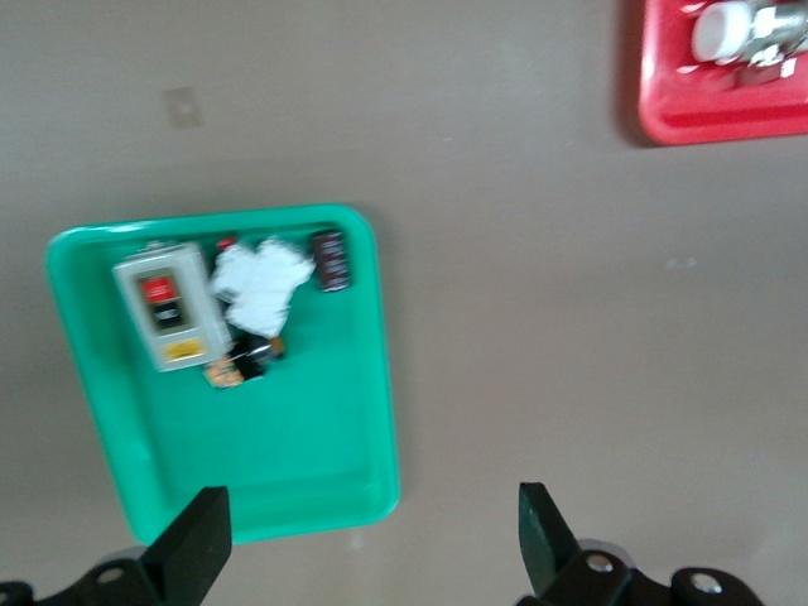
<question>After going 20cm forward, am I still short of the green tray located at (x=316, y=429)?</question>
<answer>yes</answer>
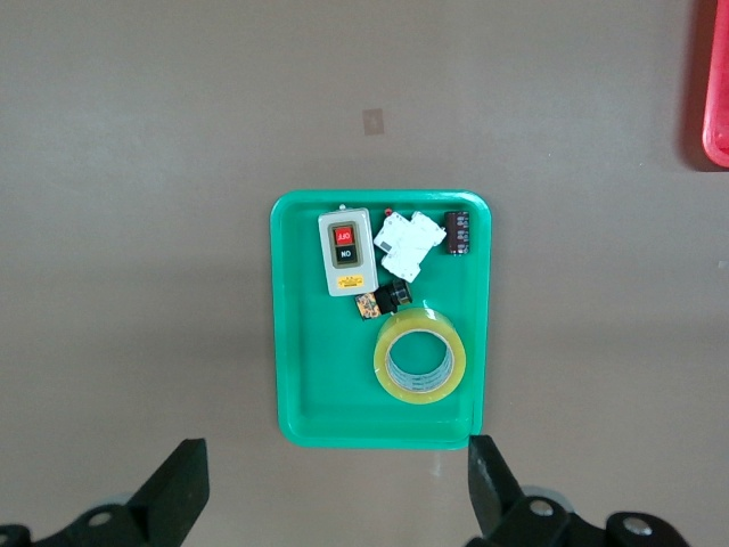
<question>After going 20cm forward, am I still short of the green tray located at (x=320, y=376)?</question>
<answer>yes</answer>
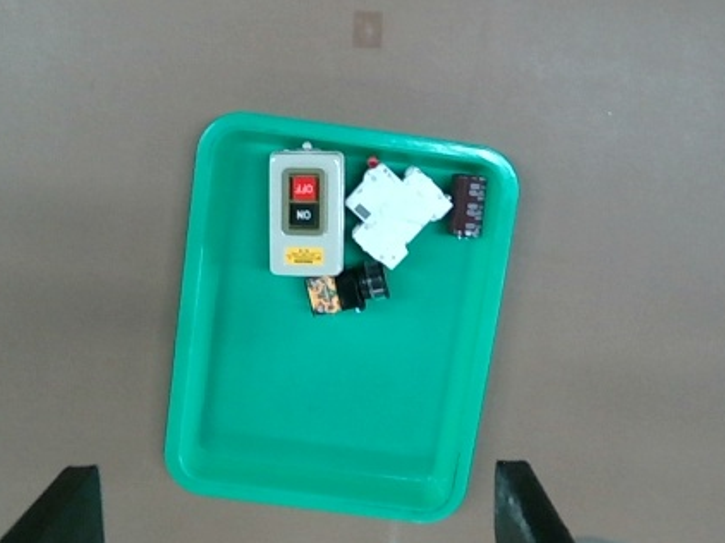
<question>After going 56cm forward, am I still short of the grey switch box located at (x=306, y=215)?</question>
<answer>no</answer>
